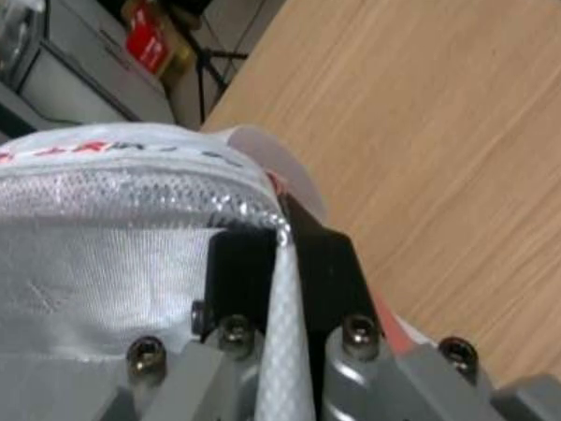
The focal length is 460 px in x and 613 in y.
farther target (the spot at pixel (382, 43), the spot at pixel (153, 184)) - the spot at pixel (382, 43)
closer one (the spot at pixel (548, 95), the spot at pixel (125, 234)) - the spot at pixel (125, 234)
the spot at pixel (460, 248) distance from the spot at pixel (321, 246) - 24.4 centimeters
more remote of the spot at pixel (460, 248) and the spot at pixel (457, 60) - the spot at pixel (457, 60)
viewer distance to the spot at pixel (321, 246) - 12.4 centimeters
